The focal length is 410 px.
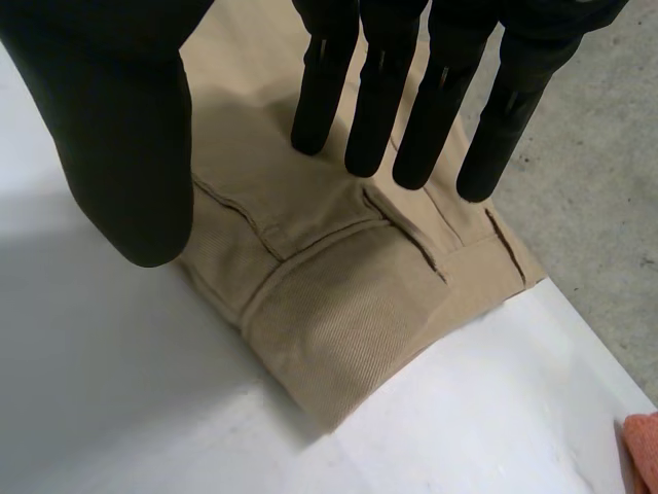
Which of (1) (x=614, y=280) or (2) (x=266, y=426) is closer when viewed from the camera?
(2) (x=266, y=426)

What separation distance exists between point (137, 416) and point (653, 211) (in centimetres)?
62.6

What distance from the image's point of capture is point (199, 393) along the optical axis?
0.373ft

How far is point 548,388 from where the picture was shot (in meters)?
0.292

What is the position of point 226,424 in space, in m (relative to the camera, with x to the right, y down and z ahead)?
(-0.028, 0.051, 0.113)

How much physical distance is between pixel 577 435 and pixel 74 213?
0.323 metres

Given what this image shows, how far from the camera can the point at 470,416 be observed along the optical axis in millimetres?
198

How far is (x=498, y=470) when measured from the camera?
0.612 feet

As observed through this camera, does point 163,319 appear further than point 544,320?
No

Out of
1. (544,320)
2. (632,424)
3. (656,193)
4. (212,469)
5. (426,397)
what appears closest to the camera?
(212,469)

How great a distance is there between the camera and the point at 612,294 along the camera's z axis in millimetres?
549

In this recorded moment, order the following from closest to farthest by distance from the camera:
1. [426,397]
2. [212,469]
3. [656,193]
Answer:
[212,469]
[426,397]
[656,193]

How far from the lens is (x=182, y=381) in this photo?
0.369ft

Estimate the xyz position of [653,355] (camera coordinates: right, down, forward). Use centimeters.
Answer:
(43.8, 15.0, 53.6)

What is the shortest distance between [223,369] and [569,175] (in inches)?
22.79

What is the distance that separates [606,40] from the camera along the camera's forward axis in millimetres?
508

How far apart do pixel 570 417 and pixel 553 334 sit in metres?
0.121

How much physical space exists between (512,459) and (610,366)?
1.292ft

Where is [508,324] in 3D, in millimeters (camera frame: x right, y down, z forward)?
(143, 64, 316)

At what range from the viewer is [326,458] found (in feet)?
0.417

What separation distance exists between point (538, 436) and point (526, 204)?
0.423 m

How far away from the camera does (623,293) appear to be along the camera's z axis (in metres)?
0.542

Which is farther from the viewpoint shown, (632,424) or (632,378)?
(632,378)
